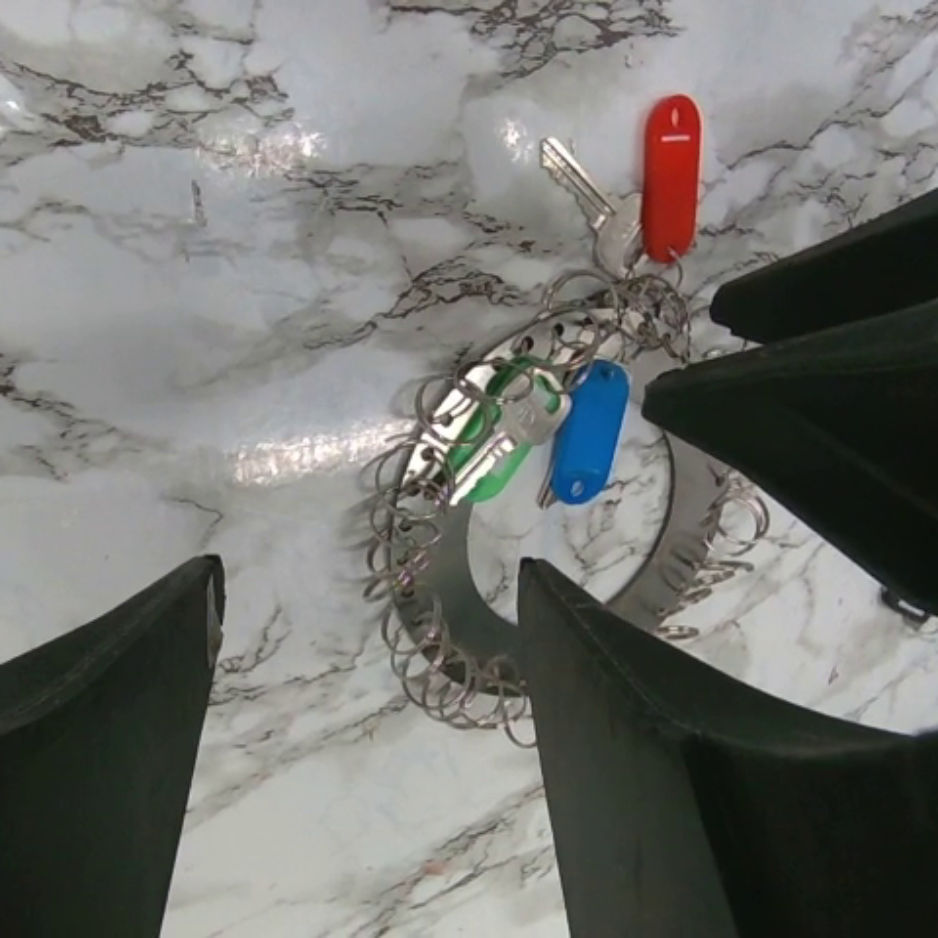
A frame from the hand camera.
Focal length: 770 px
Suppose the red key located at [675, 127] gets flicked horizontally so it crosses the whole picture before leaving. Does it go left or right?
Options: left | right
left
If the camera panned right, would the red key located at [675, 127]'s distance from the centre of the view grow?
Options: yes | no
no
